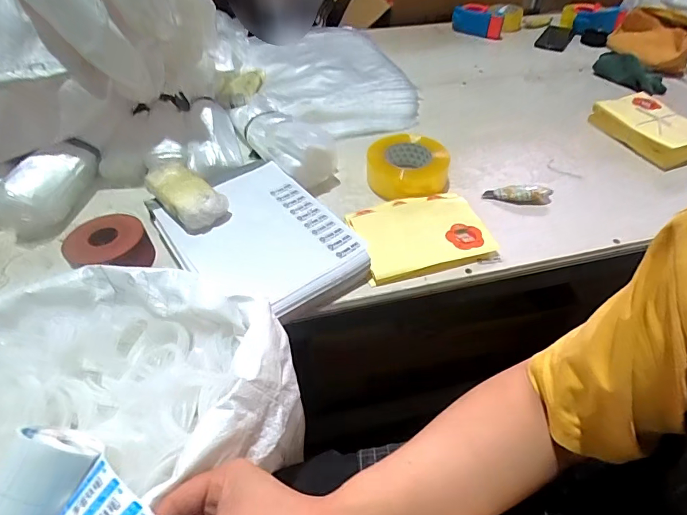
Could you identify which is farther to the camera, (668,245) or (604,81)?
(604,81)

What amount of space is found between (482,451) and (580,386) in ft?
0.29

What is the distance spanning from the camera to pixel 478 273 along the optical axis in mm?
573

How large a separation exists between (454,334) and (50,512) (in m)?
0.67

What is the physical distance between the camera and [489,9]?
1161 mm

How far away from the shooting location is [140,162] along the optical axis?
2.413ft

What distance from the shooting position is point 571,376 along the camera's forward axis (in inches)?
11.92

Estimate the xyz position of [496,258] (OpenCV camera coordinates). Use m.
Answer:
(0.222, 0.001, 0.584)

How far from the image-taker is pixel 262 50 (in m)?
1.11

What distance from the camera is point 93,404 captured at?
1.321 feet

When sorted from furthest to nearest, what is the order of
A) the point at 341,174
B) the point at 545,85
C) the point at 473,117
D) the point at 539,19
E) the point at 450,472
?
the point at 539,19, the point at 545,85, the point at 473,117, the point at 341,174, the point at 450,472

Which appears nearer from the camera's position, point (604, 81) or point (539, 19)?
point (604, 81)

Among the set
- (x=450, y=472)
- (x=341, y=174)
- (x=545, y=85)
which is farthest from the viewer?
(x=545, y=85)

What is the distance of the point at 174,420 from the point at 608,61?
1175 millimetres

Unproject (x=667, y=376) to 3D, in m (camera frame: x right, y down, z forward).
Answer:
(0.202, 0.074, 0.246)

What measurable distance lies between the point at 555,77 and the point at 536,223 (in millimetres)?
571

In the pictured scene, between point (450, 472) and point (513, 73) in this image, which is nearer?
point (450, 472)

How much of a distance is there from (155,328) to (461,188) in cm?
51.0

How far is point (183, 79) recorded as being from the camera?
2.739 ft

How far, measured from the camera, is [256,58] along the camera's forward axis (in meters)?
1.16

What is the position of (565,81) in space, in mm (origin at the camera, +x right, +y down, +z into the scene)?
(547, -432, 983)

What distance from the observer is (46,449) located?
0.31 metres

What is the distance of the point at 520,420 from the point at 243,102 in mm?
794
